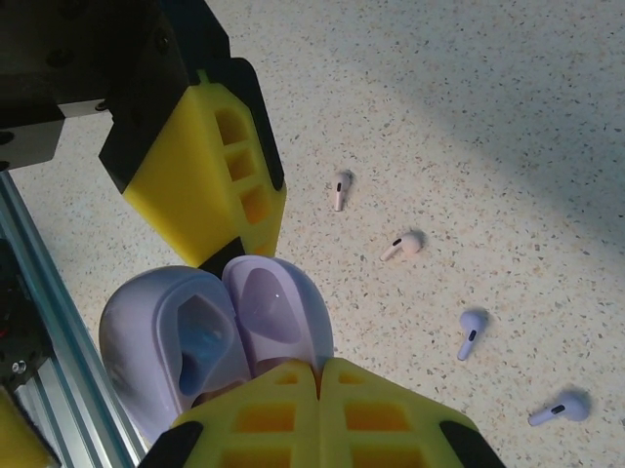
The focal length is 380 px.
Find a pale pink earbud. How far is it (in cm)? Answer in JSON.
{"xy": [408, 243], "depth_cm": 28.5}
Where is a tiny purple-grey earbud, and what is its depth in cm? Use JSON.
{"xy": [571, 405], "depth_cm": 22.2}
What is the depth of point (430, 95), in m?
0.322
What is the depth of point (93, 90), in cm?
10.7
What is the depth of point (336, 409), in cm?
6.7
